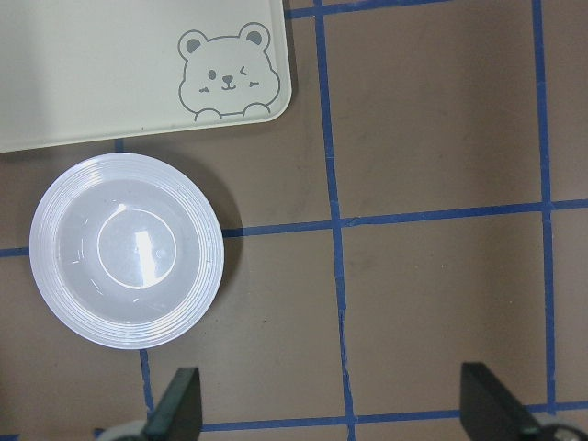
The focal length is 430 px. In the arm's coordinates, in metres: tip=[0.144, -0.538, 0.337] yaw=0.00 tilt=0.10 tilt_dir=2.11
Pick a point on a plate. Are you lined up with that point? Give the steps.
Plate: pixel (127, 253)
Where the gripper would land: (322, 261)
Error right in the picture ≈ -0.230 m
Error up in the picture ≈ 0.015 m
Picture right, in the arm's axes = (cos(yaw), sin(yaw)) = (cos(0.00), sin(0.00)) = (1.000, 0.000)
Picture up, in the arm's axes = (-sin(yaw), cos(yaw)) = (0.000, 1.000)
Move = error right × picture right + error up × picture up = -0.230 × (1.000, 0.000) + 0.015 × (0.000, 1.000) = (-0.230, 0.015) m
New position = tip + move = (0.144, -0.538) + (-0.230, 0.015) = (-0.086, -0.523) m
Distance to move = √((-0.230)² + 0.015²) = 0.230 m
Lined up (within 0.02 m)? 0.230 ≥ 0.02, so no
